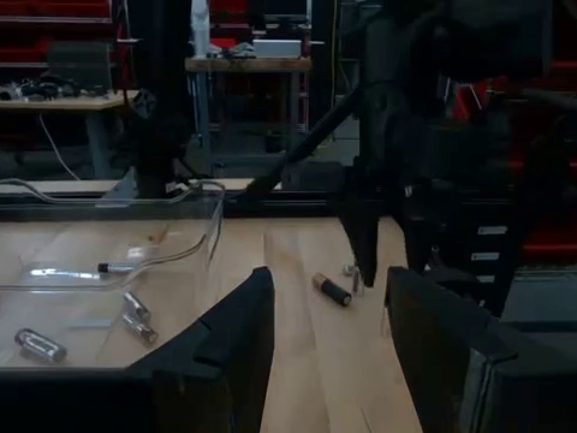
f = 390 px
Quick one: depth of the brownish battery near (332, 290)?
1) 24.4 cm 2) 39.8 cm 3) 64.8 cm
2
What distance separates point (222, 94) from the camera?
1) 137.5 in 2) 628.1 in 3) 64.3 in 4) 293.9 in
1
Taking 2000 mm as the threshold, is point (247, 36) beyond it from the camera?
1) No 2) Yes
2
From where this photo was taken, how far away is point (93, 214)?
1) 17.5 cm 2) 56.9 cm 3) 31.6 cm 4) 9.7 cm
2
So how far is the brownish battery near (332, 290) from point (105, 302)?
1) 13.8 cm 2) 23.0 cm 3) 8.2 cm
2
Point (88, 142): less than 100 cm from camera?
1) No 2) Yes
1
